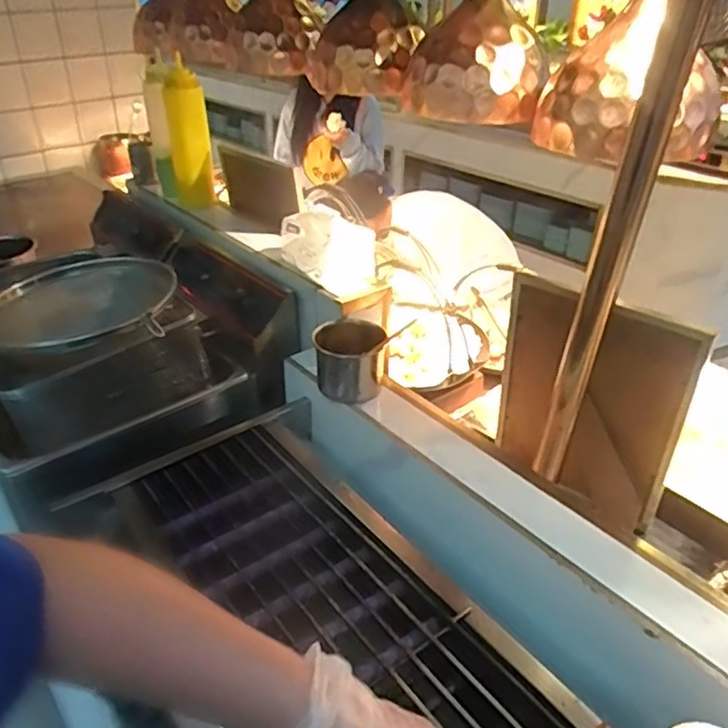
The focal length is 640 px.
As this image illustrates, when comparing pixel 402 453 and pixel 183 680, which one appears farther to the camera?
pixel 402 453

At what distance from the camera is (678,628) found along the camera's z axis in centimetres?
55.4

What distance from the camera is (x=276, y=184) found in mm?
1083

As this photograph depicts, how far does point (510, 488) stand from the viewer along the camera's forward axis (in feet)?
2.23

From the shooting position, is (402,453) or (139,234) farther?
(139,234)

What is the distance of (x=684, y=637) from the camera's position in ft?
1.80

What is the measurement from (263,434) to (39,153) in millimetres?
953

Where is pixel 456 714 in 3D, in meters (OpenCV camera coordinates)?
(0.080, 0.304, 0.557)

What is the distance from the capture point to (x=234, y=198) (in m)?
1.15

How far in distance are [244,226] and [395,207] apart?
38.03 inches

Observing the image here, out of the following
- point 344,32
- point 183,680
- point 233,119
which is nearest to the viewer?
point 183,680

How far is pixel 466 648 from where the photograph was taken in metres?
0.57

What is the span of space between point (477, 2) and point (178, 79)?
1.684 ft

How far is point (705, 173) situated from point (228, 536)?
2.34m

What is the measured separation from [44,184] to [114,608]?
129.8 cm

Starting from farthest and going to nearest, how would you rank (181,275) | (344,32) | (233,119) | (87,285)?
(233,119) → (344,32) → (181,275) → (87,285)

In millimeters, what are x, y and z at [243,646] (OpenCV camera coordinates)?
(-67, 157, 354)

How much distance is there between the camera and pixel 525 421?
0.89 metres

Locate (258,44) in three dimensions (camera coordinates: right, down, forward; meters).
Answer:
(-0.218, -0.661, 1.308)

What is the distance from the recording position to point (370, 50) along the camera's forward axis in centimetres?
120.3

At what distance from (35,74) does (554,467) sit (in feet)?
3.34

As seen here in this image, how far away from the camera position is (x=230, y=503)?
2.410 feet

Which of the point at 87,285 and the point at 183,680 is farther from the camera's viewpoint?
the point at 87,285
